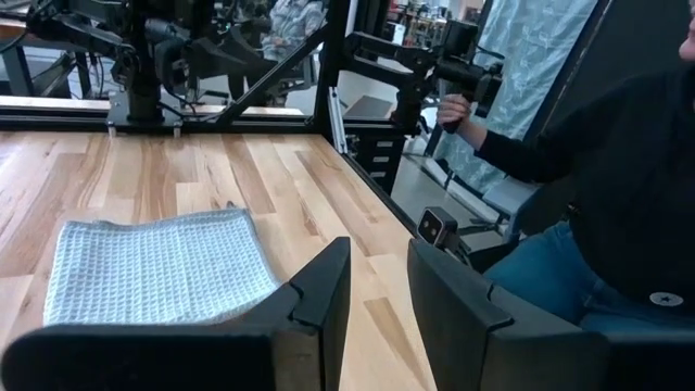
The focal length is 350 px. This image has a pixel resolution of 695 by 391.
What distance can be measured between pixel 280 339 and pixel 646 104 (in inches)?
34.00

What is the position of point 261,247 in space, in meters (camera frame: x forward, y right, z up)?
(0.447, -0.113, -0.060)

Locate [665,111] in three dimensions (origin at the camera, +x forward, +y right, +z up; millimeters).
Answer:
(625, 565, 158)

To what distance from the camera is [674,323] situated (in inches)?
25.47

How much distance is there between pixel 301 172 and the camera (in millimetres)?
700

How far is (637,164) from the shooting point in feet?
2.131

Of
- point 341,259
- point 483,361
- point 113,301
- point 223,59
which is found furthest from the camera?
point 223,59

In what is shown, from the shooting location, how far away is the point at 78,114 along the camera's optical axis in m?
0.689

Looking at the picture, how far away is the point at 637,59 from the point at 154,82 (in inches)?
96.16

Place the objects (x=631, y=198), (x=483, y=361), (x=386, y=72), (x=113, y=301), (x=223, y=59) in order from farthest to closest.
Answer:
1. (x=386, y=72)
2. (x=631, y=198)
3. (x=223, y=59)
4. (x=113, y=301)
5. (x=483, y=361)

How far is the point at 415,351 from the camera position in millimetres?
355

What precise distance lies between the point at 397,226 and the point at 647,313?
1.769 ft

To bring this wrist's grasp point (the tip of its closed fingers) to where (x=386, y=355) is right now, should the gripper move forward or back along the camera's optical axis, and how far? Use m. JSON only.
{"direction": "forward", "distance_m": 0.234}

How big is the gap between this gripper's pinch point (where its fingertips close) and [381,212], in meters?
0.502

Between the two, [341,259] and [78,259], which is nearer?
[341,259]

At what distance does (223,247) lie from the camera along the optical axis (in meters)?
0.433

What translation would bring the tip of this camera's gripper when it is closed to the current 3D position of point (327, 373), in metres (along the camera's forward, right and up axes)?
(-0.046, -0.014, -0.012)

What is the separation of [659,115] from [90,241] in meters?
0.912

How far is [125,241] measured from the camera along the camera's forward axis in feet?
1.348

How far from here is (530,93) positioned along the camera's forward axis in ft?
9.319

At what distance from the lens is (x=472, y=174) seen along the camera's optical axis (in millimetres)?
3458

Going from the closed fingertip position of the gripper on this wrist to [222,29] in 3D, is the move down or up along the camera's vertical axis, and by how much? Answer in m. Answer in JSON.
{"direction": "up", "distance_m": 0.298}

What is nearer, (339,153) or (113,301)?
(113,301)

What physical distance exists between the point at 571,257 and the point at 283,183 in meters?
0.677

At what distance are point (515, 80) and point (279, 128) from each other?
9.032ft

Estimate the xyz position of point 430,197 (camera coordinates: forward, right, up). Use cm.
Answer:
(317.6, 72.4, 2.1)

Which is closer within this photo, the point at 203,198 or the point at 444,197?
the point at 203,198
